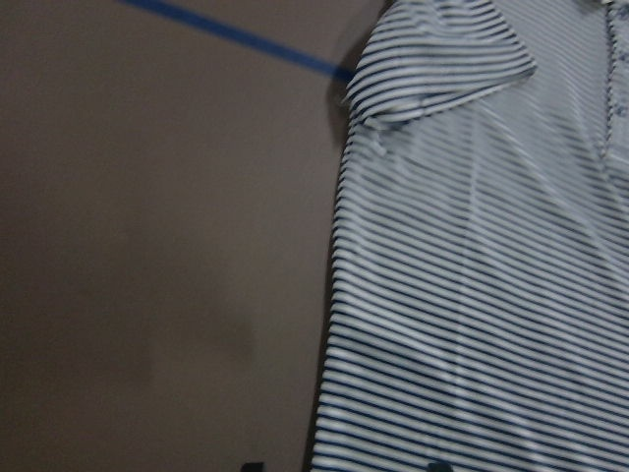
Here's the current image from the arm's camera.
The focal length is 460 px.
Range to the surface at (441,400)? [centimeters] 27.6 centimetres
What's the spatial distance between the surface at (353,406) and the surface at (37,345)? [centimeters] 16.1 centimetres
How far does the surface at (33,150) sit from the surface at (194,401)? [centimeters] 14.7 centimetres
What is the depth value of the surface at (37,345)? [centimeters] 21.0 centimetres
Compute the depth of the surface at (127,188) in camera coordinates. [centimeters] 23.8 centimetres
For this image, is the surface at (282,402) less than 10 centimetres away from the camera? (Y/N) N
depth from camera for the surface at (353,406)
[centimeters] 25.3 centimetres
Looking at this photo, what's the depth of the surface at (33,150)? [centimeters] 22.5 centimetres
